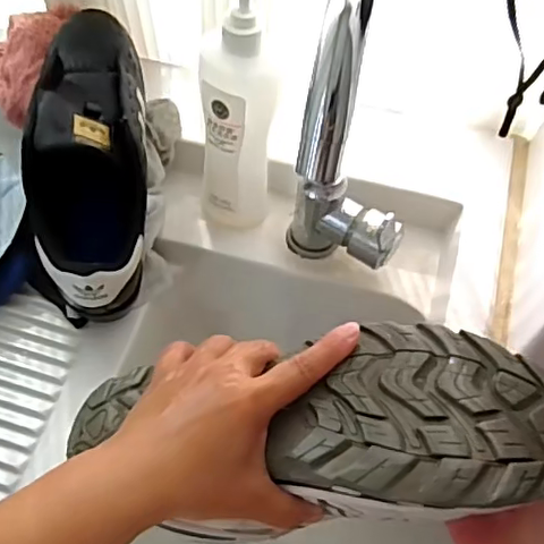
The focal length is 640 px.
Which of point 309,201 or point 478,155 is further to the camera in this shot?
point 478,155

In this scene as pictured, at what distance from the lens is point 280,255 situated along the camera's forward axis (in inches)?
24.01

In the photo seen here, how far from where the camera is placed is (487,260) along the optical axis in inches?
22.50

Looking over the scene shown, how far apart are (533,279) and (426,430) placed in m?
0.272

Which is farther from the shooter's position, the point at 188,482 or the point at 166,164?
the point at 166,164

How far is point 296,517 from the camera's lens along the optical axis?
343 millimetres

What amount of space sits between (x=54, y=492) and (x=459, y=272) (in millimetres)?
391

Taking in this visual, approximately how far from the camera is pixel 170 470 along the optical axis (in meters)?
0.305

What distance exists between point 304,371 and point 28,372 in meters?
0.287

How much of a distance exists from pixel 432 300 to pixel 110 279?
28.0 centimetres

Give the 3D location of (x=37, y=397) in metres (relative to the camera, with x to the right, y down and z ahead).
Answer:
(-0.196, 0.105, 0.515)

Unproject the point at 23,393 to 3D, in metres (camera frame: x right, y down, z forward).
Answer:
(-0.208, 0.102, 0.514)

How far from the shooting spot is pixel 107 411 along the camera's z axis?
1.288ft

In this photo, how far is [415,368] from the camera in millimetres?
350

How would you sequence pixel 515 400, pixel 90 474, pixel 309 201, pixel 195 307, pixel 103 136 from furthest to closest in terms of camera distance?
pixel 195 307 → pixel 309 201 → pixel 103 136 → pixel 515 400 → pixel 90 474

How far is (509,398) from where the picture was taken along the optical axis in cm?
33.8

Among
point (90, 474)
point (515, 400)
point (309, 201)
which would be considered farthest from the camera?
point (309, 201)

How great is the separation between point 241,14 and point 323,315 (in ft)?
0.867

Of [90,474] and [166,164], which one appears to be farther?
[166,164]

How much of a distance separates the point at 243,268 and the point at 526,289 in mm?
243

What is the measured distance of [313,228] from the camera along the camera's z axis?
0.583 metres

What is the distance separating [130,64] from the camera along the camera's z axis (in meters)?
0.578

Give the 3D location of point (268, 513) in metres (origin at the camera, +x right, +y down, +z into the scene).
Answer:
(-0.002, 0.130, 0.331)
